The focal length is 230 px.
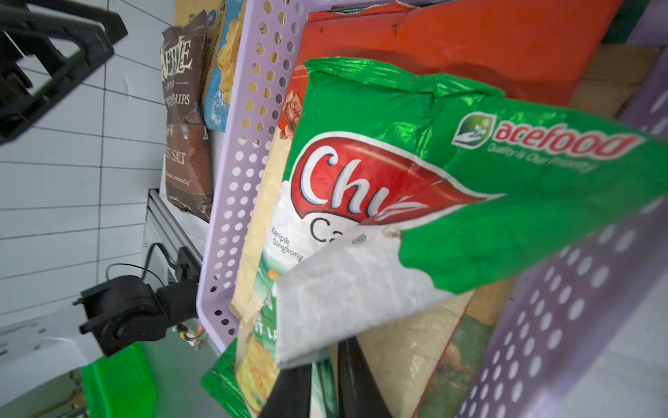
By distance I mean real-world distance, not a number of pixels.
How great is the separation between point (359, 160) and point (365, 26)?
0.093m

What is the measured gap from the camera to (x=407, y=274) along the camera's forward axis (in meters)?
0.073

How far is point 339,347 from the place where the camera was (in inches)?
3.23

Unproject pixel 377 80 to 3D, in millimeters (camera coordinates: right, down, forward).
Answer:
(29, -68, 132)

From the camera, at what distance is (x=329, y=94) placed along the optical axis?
0.146m

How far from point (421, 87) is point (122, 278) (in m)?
0.439

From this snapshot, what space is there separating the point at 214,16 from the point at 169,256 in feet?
1.437

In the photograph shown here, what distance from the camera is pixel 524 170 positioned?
0.095m

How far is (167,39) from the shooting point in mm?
390

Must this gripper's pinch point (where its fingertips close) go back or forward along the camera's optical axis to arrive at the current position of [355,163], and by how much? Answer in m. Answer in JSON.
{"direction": "forward", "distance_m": 0.041}

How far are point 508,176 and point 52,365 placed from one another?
466mm

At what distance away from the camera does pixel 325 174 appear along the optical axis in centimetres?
14.9

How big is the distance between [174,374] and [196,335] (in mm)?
202

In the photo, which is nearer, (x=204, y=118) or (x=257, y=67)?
(x=257, y=67)

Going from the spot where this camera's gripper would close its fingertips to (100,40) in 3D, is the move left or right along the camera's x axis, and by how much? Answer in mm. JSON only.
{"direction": "left", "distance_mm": 136}

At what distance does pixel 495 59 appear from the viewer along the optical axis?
4.52 inches

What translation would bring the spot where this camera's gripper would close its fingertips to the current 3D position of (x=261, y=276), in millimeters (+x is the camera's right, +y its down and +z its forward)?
(-54, 1, 98)

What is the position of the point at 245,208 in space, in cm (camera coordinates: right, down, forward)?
(-8.6, 0.0, 25.1)

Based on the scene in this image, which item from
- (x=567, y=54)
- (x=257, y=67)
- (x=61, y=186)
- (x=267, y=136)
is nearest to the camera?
(x=567, y=54)

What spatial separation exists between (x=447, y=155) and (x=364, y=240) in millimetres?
62

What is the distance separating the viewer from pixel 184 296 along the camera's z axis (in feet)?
1.258

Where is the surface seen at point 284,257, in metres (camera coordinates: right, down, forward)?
(-0.031, 0.034, 0.176)

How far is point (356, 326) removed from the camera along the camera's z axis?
7.0 centimetres

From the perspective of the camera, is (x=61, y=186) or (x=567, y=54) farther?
(x=61, y=186)

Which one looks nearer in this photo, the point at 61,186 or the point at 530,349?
the point at 530,349

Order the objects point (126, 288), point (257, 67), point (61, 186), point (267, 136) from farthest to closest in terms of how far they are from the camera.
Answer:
point (61, 186), point (126, 288), point (267, 136), point (257, 67)

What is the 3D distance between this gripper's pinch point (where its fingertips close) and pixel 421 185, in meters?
0.080
